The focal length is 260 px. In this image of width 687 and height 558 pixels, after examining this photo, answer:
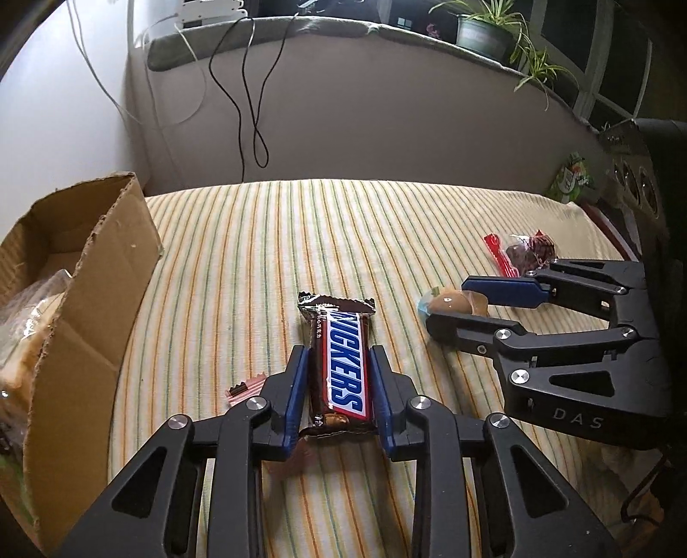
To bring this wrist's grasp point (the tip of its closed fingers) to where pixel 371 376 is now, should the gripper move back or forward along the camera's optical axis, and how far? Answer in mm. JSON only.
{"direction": "back", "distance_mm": 23}

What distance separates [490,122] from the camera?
0.480 meters

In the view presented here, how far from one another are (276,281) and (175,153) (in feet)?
1.661

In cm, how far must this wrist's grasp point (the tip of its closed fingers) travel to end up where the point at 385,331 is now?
3.2

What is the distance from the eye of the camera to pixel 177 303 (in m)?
0.140

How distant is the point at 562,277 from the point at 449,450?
0.415 feet

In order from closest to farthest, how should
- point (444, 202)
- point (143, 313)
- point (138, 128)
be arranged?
point (143, 313) → point (444, 202) → point (138, 128)

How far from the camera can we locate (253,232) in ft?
0.596

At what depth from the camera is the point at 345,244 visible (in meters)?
0.185

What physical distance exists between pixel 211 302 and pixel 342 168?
1.618 feet

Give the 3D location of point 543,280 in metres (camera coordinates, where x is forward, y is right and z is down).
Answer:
(0.123, 0.122, -0.003)

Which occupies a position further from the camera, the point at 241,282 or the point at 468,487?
the point at 241,282

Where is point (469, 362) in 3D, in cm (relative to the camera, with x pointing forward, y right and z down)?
(13.8, 7.7, 4.5)

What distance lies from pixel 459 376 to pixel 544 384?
0.071m

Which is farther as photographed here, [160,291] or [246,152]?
[246,152]

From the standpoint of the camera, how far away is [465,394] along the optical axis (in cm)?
12.5

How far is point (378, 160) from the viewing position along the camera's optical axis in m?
0.544

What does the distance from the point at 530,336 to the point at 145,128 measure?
65.9 cm

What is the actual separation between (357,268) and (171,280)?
0.409ft

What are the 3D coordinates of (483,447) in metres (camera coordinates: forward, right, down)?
(0.061, 0.044, 0.050)

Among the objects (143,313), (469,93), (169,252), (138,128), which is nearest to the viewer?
(143,313)

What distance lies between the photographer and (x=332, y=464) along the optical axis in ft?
0.326

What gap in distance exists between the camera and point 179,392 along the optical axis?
0.358ft

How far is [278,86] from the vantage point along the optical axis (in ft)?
1.255

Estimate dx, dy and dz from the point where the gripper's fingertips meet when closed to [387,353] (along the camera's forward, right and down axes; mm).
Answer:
(7, 27, 2)

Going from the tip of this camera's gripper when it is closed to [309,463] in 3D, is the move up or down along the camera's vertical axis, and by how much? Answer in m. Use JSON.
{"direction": "down", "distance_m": 0.045}

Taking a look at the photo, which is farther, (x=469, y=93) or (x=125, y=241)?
(x=469, y=93)
